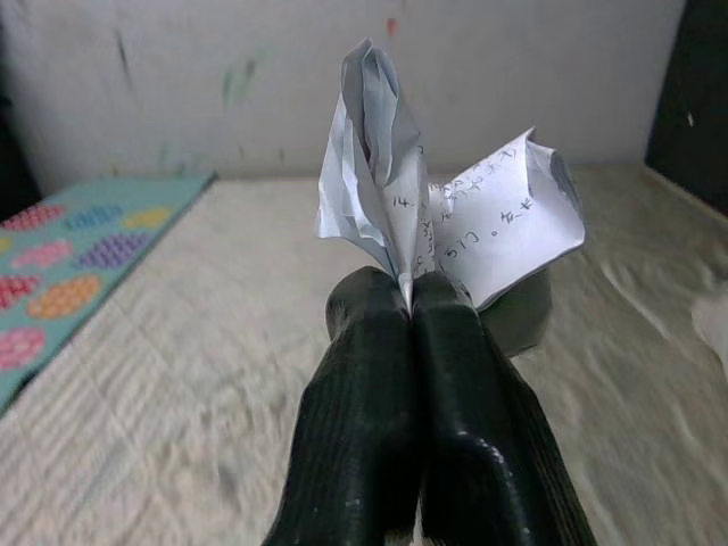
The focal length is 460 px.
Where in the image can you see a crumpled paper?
(438, 211)

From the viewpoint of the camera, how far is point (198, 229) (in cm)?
107.3

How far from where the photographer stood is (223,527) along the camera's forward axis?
472 mm

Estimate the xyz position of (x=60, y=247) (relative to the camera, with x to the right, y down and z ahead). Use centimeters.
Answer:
(-69.7, -5.1, 101.8)

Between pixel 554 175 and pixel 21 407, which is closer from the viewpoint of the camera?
pixel 554 175

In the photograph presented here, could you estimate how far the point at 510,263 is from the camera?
0.392 ft

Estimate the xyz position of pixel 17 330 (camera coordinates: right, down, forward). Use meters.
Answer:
(-0.606, 0.103, 0.776)

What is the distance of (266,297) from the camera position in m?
0.821

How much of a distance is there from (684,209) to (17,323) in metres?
1.344

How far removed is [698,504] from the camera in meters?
0.472

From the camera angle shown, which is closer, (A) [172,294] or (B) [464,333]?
(B) [464,333]

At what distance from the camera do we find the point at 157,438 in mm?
572

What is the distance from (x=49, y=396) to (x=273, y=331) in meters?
0.327

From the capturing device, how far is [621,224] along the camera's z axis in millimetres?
971

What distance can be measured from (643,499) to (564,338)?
255 millimetres

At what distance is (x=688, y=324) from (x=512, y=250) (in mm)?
746

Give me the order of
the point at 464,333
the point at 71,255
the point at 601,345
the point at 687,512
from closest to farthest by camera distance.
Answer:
the point at 464,333, the point at 687,512, the point at 601,345, the point at 71,255

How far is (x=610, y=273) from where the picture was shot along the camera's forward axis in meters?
0.832
